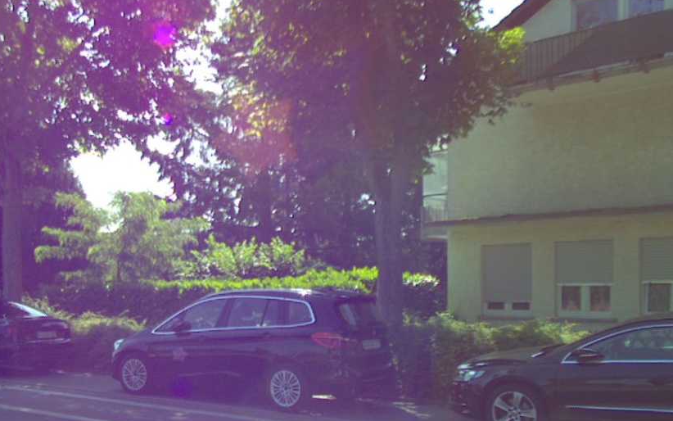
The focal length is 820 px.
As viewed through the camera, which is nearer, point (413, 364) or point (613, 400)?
point (613, 400)

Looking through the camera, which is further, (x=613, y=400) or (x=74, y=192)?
(x=74, y=192)

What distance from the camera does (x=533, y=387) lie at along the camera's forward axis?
9.22m

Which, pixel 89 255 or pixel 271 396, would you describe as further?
pixel 89 255

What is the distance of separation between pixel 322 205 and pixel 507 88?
2156cm

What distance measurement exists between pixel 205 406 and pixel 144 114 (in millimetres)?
9908

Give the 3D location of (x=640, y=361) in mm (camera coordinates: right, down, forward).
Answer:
(2934, 1473, 8805)

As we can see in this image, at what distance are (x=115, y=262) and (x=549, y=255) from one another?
11.1 meters

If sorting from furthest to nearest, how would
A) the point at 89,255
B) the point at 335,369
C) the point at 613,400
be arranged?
1. the point at 89,255
2. the point at 335,369
3. the point at 613,400

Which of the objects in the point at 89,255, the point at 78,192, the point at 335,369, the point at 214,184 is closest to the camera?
the point at 335,369

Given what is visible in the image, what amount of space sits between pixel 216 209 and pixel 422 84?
900 inches

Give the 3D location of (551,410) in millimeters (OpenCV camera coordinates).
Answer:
(2206, 2067, 9133)

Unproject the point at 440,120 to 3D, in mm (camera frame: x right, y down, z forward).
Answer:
(1483, -1282, 12911)

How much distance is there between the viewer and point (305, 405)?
419 inches

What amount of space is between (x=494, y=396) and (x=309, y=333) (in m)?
2.41

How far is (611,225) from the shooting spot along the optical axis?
1941cm

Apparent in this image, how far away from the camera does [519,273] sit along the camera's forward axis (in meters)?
20.6

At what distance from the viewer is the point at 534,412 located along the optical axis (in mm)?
9192

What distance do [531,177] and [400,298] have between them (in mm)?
8125

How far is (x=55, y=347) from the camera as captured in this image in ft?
47.6

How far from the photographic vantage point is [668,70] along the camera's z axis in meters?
18.0

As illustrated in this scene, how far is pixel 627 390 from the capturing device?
8.94 meters

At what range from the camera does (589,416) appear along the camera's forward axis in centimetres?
904
